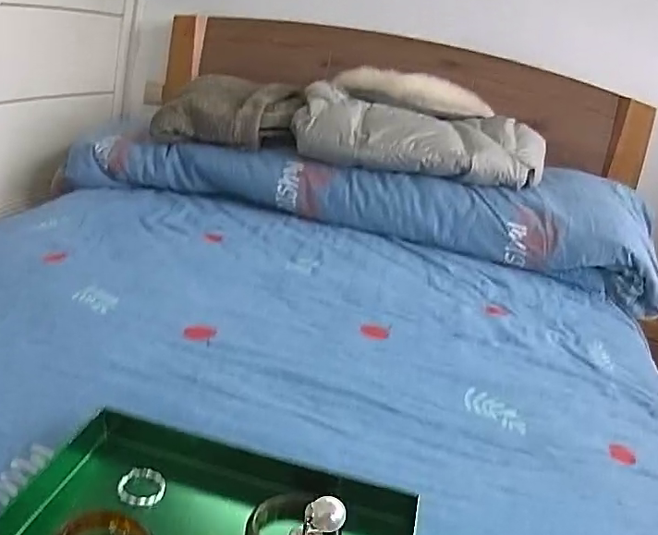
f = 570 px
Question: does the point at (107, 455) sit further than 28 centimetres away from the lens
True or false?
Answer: True

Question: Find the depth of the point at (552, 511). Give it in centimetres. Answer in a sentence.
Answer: The camera sees the point at (552, 511) at a depth of 50.2 centimetres.

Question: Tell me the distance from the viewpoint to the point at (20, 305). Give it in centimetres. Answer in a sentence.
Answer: From the lens, the point at (20, 305) is about 73.5 centimetres away.

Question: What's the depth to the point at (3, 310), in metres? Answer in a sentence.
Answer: The range from the camera to the point at (3, 310) is 0.713 metres.

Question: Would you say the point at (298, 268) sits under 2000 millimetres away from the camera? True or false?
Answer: True

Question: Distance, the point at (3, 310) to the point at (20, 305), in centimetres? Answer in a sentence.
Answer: The vector from the point at (3, 310) to the point at (20, 305) has a length of 2.9 centimetres.

